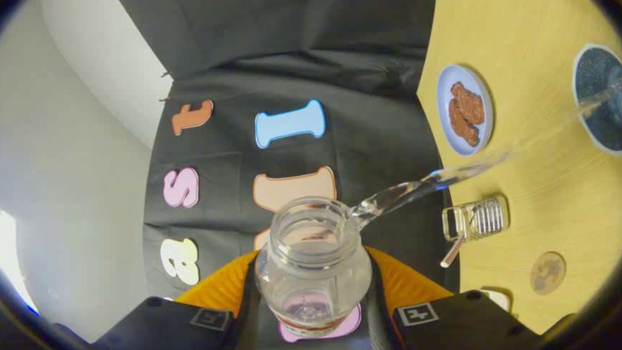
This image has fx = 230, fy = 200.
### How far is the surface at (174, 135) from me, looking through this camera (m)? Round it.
1.16 m

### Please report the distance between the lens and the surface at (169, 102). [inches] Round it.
53 in

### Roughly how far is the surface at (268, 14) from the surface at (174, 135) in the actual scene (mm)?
921 mm

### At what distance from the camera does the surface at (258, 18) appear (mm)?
936 mm

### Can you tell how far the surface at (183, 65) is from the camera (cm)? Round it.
128 cm

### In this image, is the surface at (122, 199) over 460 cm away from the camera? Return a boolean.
False

